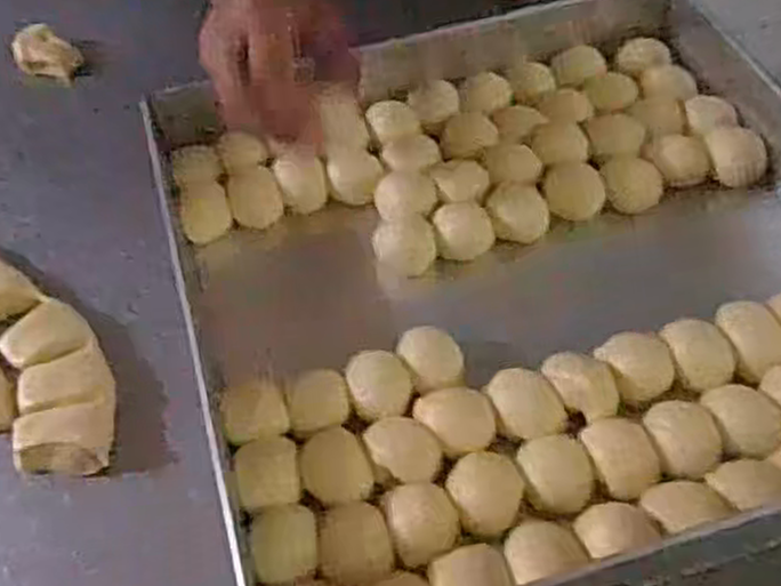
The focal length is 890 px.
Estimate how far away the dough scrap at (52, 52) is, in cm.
73.4
